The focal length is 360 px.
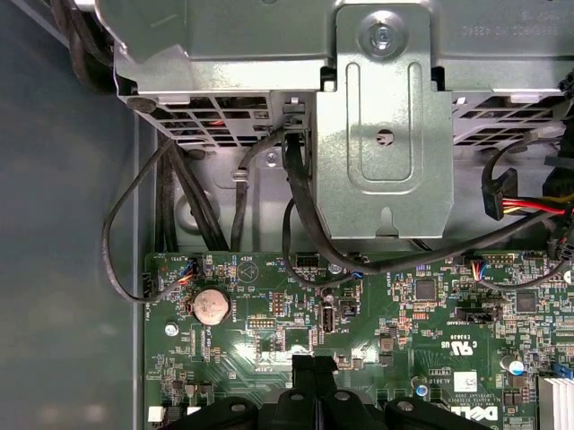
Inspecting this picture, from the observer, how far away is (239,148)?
0.698 feet

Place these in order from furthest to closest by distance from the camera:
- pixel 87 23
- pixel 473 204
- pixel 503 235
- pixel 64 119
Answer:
1. pixel 473 204
2. pixel 503 235
3. pixel 64 119
4. pixel 87 23

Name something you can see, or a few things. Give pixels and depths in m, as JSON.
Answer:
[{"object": "green motherboard", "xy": [269, 300], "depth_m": 0.204}, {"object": "metal drive bracket", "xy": [502, 27], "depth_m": 0.125}]

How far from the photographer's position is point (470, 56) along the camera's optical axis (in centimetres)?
12.6

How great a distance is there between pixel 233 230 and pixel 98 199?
3.10 inches

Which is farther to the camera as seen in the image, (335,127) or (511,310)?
(511,310)

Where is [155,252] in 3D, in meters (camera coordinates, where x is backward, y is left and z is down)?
(-0.213, 0.078, 0.019)

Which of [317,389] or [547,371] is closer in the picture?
[317,389]

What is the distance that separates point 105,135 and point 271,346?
0.141m

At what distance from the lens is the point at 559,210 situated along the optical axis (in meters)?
0.147

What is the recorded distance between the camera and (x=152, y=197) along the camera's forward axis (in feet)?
0.711

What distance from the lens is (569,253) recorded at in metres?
0.190

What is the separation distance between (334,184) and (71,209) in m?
0.106

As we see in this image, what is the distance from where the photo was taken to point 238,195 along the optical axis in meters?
0.220

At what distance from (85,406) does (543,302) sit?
24.2cm

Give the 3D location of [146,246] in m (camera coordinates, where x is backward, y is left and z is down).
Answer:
(-0.209, 0.082, 0.016)

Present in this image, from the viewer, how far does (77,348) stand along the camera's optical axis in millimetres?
147

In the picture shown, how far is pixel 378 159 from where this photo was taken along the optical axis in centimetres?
12.4
